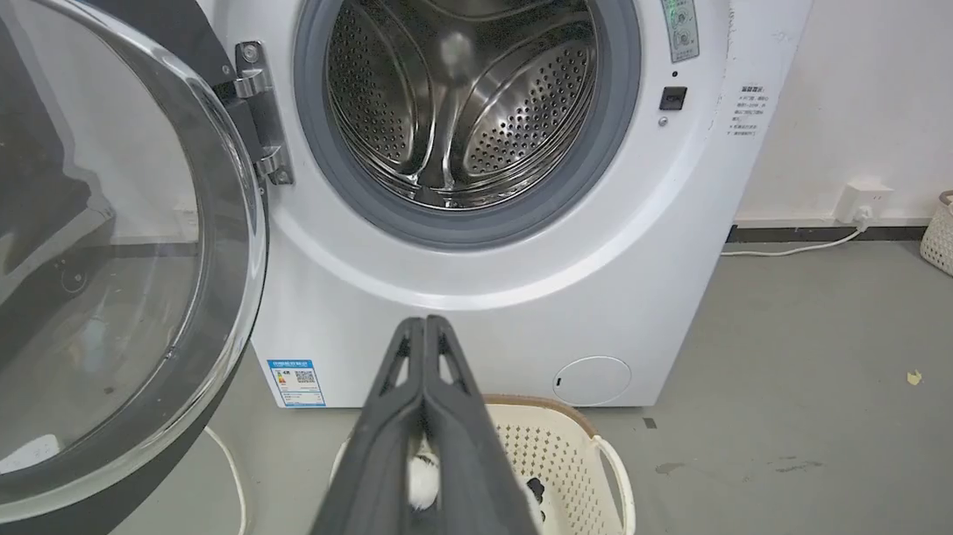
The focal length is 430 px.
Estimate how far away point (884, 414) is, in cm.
65.9
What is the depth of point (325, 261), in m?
0.530
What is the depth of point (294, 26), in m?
0.391
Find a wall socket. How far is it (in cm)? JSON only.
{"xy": [864, 193], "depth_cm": 95.1}
